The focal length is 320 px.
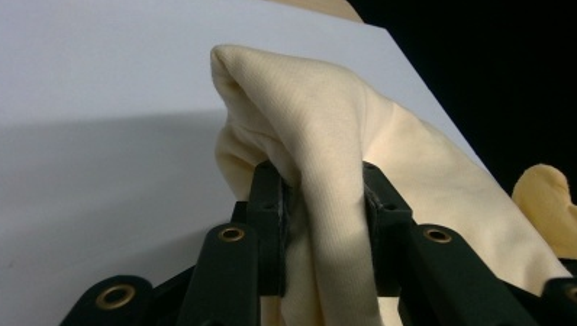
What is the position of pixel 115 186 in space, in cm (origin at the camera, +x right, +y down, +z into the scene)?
(-8.6, 1.1, 15.4)

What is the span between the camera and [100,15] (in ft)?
0.66

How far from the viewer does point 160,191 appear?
16.6 centimetres

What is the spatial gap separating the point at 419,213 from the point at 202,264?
0.11m

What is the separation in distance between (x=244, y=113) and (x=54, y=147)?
0.345 feet

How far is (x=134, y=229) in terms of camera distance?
0.15 metres

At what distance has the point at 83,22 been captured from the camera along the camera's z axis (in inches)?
7.49

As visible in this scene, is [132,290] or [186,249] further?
[186,249]

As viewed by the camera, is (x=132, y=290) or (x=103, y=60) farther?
(x=103, y=60)

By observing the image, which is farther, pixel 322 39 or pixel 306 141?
pixel 322 39

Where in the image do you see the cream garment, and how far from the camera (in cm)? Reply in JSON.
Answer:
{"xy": [328, 158], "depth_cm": 8.5}

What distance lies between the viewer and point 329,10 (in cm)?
48.2

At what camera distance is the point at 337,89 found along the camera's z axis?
0.10 meters

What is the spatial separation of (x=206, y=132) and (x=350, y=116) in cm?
12.9

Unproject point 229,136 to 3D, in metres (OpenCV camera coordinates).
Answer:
(-0.024, -0.010, 0.127)

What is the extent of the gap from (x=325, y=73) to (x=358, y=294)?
67mm

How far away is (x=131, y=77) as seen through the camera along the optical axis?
0.627 ft

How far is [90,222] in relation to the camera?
14.0 cm
